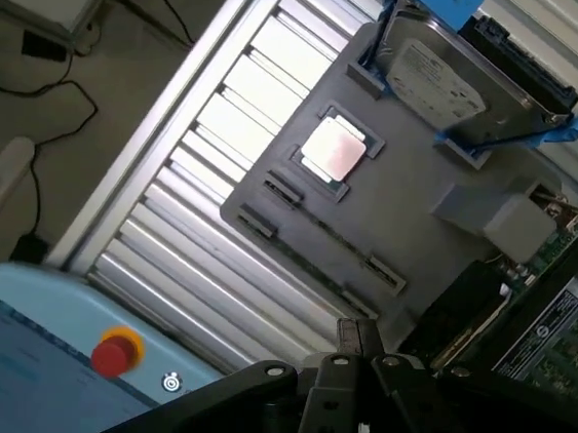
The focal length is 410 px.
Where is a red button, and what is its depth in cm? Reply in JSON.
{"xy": [115, 355], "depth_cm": 30.7}
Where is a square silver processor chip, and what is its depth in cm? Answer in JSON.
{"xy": [334, 148], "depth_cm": 32.6}
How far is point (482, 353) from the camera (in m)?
0.355
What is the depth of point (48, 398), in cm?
33.9
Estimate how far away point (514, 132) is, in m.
0.229
